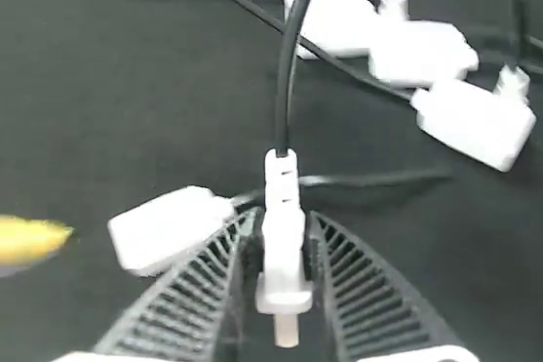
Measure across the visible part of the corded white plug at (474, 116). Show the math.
True size ≈ 4.4 cm
Edge pixels: (468, 83), (484, 162)
Apparent size = √((484 − 468)² + (162 − 83)²) = 81 px
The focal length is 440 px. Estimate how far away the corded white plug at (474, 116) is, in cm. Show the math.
Distance from the camera = focal length × true size / apparent size = 440 × 4.4 / 81 = 23.9 cm
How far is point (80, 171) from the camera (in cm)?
26.5
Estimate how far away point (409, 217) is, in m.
0.234
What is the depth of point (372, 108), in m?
0.265
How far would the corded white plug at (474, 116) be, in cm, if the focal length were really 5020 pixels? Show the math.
Distance from the camera = focal length × true size / apparent size = 5020 × 4.4 / 81 = 272.7 cm
